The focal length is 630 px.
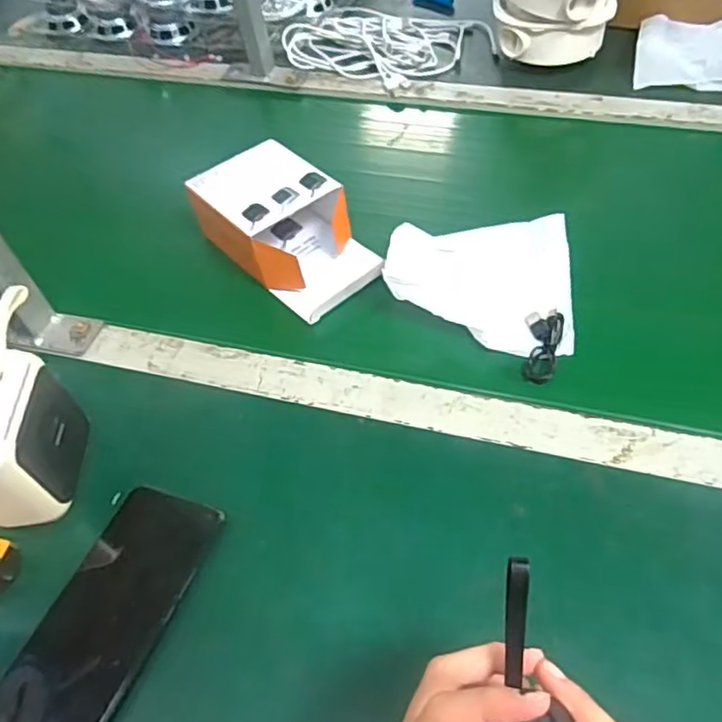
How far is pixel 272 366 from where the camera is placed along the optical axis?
0.519 metres

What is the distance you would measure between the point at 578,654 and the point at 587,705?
3.66 inches

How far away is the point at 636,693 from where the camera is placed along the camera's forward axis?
0.333 m

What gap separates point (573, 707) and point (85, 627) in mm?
378

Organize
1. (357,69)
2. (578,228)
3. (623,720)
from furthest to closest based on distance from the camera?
(578,228), (357,69), (623,720)

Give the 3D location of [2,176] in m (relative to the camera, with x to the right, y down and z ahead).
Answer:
(-0.602, -0.312, 1.137)

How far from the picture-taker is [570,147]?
79.4 cm

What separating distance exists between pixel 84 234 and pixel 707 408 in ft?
3.685

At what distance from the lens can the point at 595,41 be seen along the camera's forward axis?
741 mm

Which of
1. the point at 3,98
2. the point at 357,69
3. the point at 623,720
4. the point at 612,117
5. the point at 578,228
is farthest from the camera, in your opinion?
the point at 3,98

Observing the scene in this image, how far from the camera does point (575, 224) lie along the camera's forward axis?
2.900 ft

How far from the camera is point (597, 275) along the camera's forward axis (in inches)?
37.45

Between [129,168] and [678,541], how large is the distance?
105.1cm

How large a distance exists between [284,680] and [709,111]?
27.45 inches

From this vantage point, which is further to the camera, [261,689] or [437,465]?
[437,465]

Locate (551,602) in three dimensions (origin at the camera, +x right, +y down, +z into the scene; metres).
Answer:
(0.116, 0.146, 0.372)

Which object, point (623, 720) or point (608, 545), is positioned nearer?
point (623, 720)

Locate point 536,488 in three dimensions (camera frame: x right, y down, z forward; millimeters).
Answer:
(120, 86, 418)

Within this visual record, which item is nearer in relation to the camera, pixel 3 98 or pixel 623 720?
pixel 623 720

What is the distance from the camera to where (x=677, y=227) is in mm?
837

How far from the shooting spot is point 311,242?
0.615 m

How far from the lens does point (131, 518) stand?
20.80 inches

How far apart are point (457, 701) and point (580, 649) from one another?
158 mm
